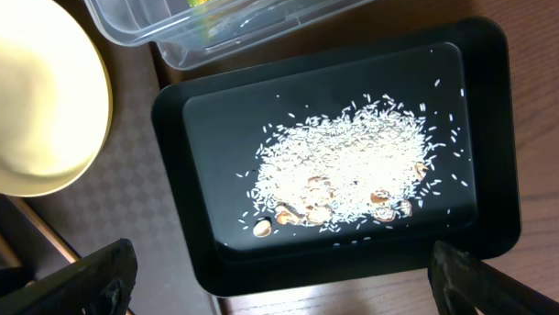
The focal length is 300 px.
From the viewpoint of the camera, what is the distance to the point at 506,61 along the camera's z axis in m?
0.21

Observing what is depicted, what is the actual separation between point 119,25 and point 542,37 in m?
0.32

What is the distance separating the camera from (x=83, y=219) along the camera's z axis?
0.30 meters

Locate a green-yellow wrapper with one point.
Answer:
(201, 0)

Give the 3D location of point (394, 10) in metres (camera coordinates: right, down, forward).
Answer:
(0.095, -0.122, 0.245)

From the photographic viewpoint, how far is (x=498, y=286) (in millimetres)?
64

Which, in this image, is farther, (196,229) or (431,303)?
(431,303)

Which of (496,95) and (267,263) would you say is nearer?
(496,95)

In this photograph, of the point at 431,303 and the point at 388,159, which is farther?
the point at 431,303

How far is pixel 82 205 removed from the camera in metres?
0.29

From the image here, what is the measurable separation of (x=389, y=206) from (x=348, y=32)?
15.7 centimetres

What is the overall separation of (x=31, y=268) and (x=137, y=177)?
0.528ft

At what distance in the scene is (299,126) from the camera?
10.44 inches

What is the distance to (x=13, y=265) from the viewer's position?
0.31 meters

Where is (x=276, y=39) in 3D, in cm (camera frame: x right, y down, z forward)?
(-0.3, -10.1, 25.4)

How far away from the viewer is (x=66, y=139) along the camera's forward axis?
28.2 centimetres

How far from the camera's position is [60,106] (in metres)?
0.28

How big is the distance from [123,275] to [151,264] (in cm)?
23.7
